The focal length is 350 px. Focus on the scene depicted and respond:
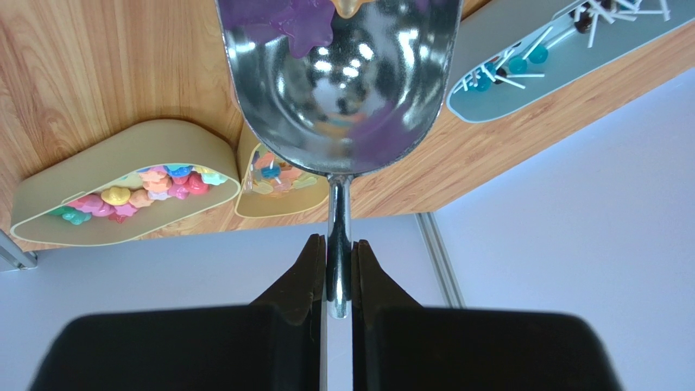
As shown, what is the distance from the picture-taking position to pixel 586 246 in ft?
1.83

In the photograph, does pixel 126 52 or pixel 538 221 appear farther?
pixel 538 221

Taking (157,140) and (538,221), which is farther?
(538,221)

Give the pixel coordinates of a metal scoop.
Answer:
(342,90)

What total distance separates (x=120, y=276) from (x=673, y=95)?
817mm

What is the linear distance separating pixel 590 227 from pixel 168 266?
2.219 ft

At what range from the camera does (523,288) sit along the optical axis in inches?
25.83

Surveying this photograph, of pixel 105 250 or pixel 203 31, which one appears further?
pixel 105 250

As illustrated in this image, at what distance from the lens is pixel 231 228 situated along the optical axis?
1.798 ft

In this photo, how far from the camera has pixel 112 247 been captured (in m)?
0.54

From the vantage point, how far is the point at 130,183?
0.33m

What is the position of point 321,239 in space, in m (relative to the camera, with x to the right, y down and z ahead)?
(-0.008, 0.016, 0.125)

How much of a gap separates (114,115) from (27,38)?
0.242ft

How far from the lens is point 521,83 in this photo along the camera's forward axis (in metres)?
0.30

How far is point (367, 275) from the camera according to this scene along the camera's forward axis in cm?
9.1

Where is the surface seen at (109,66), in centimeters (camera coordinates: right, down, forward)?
(-14.1, -7.7, 20.9)

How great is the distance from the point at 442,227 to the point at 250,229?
0.45 meters

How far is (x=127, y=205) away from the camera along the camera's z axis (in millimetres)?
347
